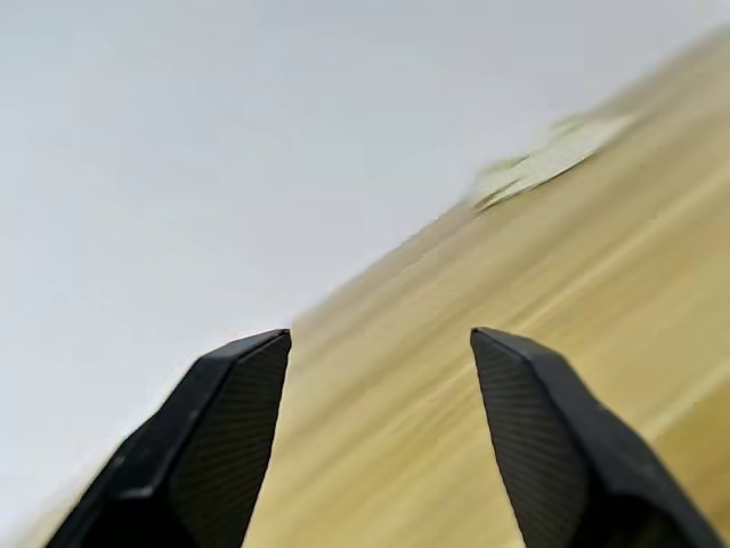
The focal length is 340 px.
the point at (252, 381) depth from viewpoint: 77 millimetres.
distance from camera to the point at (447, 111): 544 millimetres.
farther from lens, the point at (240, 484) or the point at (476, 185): The point at (476, 185).
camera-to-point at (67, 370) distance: 503 millimetres.
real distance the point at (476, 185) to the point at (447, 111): 126 millimetres.
